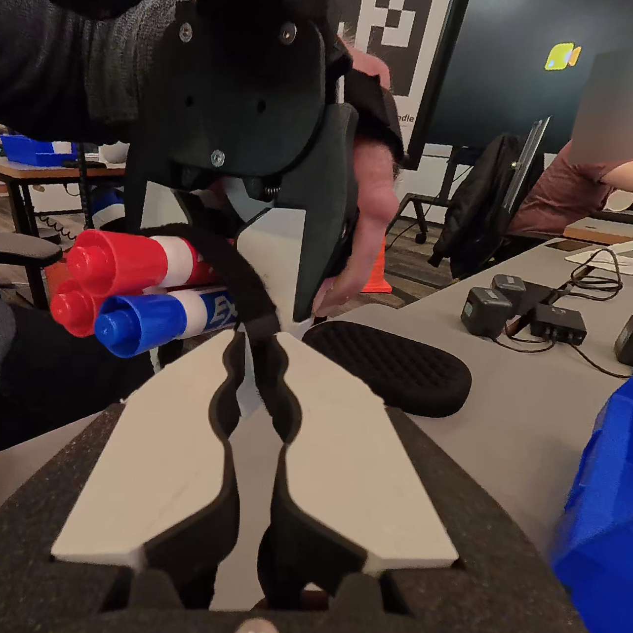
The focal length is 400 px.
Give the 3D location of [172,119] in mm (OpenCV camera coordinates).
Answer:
(-56, -73, 155)

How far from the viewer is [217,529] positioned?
63mm

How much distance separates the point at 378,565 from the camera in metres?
0.060

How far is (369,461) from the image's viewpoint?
7.9 cm

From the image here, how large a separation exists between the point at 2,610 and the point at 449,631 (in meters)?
0.062

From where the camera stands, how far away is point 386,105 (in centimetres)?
17.6

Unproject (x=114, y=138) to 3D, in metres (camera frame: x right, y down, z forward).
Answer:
(-0.190, -0.161, 0.368)

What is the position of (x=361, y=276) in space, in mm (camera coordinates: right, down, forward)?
(18, -16, 186)

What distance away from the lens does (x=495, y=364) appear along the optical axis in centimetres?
50.2

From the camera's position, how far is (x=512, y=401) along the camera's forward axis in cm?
43.2

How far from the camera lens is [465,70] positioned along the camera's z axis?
3.402 m

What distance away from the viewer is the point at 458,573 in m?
0.061

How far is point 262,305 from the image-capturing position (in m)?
0.142
